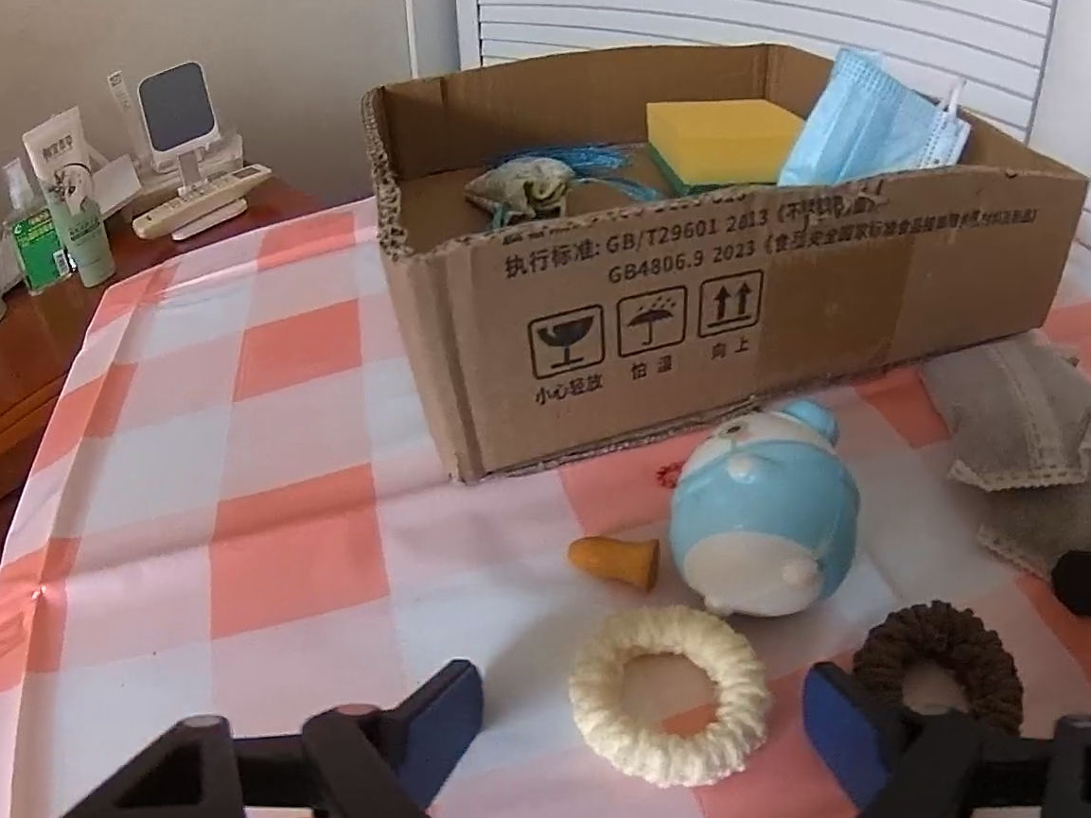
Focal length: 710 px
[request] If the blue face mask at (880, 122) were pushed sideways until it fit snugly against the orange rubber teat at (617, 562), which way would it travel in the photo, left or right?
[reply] left
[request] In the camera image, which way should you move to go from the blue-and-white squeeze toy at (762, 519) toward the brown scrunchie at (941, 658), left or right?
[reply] right
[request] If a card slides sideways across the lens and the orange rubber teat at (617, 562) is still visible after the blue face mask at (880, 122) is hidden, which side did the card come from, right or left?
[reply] right
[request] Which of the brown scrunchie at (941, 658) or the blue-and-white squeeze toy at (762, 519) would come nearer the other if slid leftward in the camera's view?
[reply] the brown scrunchie
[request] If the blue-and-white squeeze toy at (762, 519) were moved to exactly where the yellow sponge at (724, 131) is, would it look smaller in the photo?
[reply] yes
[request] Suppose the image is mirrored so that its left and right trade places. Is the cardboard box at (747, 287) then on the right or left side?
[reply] left
